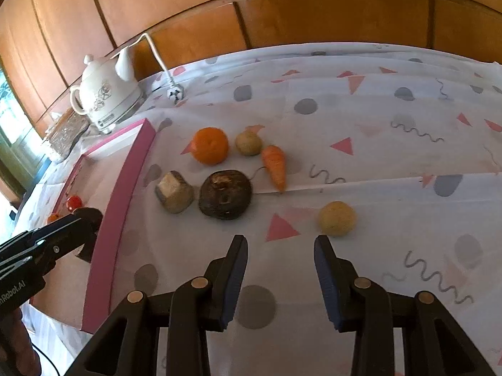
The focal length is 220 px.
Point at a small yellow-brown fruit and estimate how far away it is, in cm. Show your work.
Pixel: (337, 218)
Edges: (318, 218), (356, 218)
Span in the image = 356 - 318 = 38 px
Actual span ≈ 2.7 cm
Depth = focal length × actual span / span in the image = 220 × 2.7 / 38 = 15.6 cm
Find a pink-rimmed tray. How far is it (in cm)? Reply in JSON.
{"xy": [96, 188], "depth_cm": 25.2}
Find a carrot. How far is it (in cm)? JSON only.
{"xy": [274, 157], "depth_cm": 20.2}
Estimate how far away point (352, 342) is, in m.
0.104
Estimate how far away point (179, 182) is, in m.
0.183
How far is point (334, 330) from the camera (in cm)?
11.2
